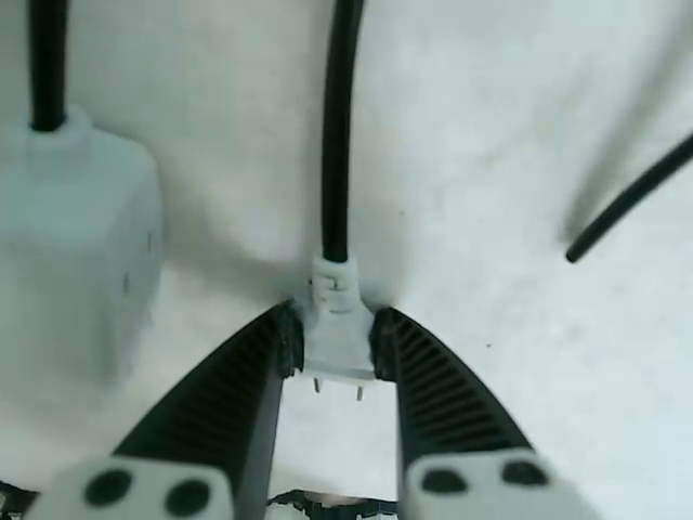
Query: Camera-to-white plug at x=338, y=351 range, in m? Return JSON.
Result: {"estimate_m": 0.125}
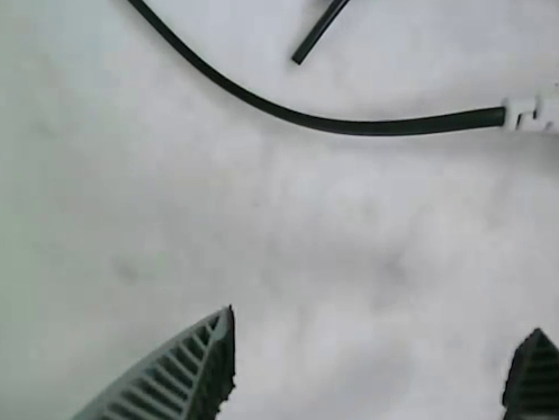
Query: Camera-to-point x=48, y=404 range, in m? Return JSON.
Result: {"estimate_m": 0.141}
